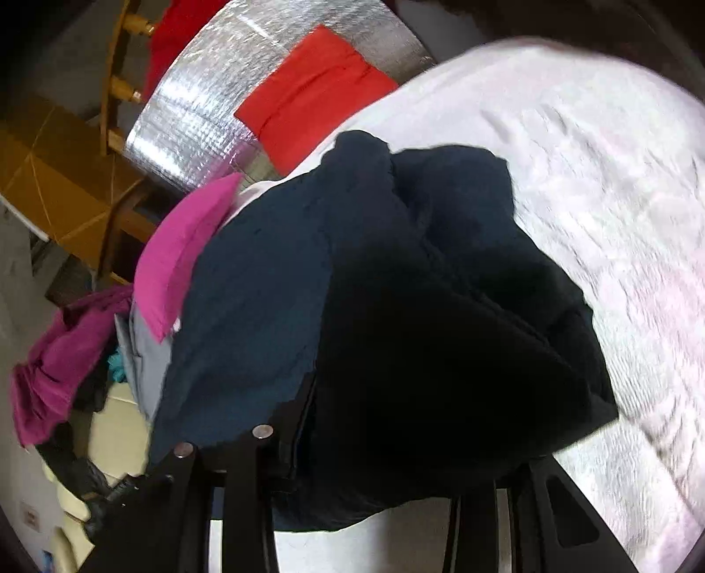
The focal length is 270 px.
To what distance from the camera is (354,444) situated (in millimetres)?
76

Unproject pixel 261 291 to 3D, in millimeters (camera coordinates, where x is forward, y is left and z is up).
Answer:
(187, 68, 14)

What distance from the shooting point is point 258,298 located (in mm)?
185

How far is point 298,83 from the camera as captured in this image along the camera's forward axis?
0.530 meters

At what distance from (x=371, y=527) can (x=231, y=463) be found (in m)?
0.094

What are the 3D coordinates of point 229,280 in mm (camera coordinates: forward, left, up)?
(227, 116, 28)

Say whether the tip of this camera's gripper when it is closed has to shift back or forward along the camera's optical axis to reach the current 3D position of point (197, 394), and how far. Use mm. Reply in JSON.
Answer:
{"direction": "forward", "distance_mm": 49}

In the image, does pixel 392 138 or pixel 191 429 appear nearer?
pixel 191 429

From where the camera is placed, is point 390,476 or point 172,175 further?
point 172,175

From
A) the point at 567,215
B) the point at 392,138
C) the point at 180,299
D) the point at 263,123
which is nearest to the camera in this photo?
the point at 567,215

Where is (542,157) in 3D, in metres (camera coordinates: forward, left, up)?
(0.132, -0.128, 0.105)

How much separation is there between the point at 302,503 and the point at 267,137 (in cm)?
81.1

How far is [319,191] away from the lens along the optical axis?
202 mm

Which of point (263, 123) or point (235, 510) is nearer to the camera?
point (235, 510)

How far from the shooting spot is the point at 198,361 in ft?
0.659

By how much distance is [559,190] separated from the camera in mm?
117

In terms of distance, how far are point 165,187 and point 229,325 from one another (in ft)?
3.305

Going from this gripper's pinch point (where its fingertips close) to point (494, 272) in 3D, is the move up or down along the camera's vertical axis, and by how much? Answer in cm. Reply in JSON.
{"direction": "up", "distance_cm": 5.4}

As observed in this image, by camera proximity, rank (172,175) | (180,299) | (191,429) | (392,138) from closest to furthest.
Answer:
(191,429) < (392,138) < (180,299) < (172,175)

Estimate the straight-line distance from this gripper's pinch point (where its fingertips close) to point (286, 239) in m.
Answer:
0.129

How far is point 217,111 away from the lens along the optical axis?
622mm

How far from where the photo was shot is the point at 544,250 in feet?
0.371

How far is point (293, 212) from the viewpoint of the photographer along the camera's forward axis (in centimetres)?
21.4

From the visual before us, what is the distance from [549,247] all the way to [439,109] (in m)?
0.253

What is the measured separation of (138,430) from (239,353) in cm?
73.9

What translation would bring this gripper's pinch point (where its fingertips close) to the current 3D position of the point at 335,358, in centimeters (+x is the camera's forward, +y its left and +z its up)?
(-3.7, 0.8, 2.0)

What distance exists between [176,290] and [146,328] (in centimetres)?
26.5
